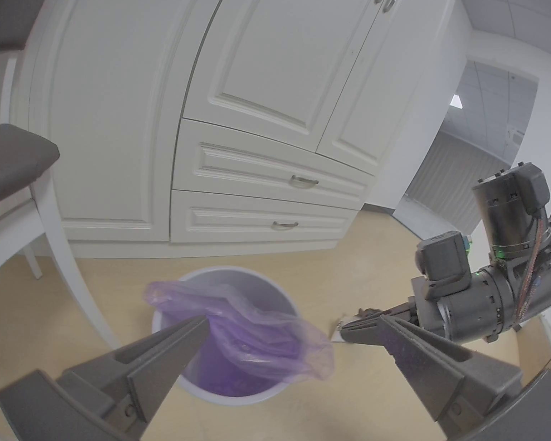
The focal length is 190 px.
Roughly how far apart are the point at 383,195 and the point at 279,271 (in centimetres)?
168.8

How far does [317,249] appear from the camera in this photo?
0.913 meters

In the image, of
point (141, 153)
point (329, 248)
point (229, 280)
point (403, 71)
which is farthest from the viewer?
point (329, 248)

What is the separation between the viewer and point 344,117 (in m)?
0.532

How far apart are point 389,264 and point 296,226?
757 millimetres

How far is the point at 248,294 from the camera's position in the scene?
35.3cm

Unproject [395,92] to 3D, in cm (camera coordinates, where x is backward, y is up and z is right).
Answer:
(-52.8, 48.9, 43.7)

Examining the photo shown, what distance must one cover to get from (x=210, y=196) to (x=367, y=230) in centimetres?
129.4

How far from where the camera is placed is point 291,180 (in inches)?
23.45

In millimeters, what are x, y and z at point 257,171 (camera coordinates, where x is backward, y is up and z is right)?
(-531, 141, -53)

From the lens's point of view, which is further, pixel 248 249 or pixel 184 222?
pixel 248 249

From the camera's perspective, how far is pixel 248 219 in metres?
0.622

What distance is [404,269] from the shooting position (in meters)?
1.061

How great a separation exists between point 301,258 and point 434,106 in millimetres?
2117

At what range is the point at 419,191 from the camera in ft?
15.502

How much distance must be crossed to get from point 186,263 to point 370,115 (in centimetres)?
82.8

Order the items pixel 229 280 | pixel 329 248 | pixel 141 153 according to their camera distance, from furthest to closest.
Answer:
pixel 329 248 > pixel 141 153 > pixel 229 280

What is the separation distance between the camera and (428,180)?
4.596 m

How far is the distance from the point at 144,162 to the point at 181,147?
98 millimetres

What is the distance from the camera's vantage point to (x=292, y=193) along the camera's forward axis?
63.0 cm

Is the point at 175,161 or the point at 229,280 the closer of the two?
the point at 229,280

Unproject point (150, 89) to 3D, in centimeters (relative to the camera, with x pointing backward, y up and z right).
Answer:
(-30.7, 27.7, -27.0)

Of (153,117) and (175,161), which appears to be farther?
(175,161)
